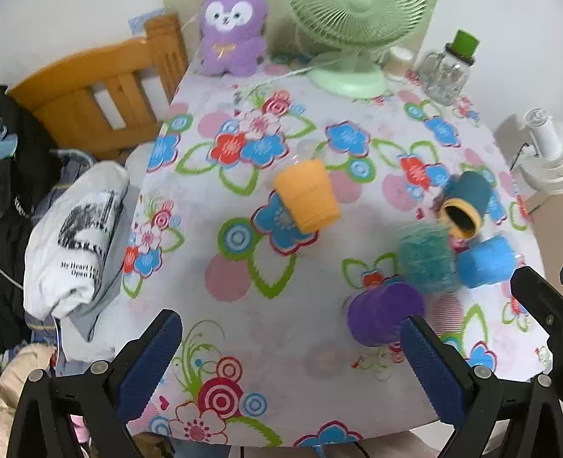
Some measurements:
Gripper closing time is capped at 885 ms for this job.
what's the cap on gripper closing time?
Closing time is capped at 885 ms.
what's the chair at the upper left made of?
wood, by the look of it
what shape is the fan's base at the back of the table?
round
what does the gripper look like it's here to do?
picking up cups from a table
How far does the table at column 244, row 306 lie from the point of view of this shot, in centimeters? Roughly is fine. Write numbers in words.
Twenty-nine centimetres.
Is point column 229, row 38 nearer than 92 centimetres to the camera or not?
Yes.
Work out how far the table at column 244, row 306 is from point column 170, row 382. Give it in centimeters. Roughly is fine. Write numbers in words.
Thirteen centimetres.
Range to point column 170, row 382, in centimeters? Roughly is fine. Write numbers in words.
Twenty-five centimetres.
